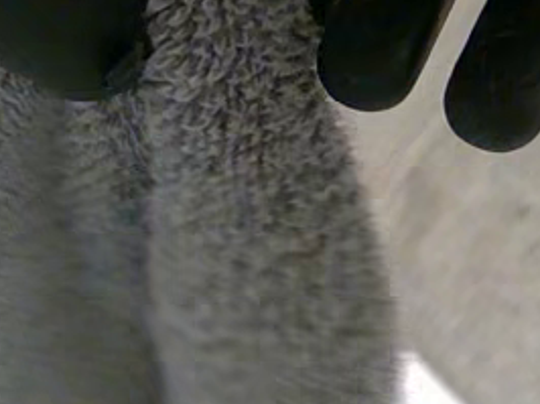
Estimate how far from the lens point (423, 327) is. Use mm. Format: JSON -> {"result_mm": 671}
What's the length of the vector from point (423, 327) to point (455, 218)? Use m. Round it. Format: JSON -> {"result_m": 0.10}
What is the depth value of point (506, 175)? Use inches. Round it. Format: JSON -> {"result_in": 24}
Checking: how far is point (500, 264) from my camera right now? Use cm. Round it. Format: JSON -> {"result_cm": 63}
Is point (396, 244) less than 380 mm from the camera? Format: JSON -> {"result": false}
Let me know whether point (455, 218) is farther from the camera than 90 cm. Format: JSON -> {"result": false}
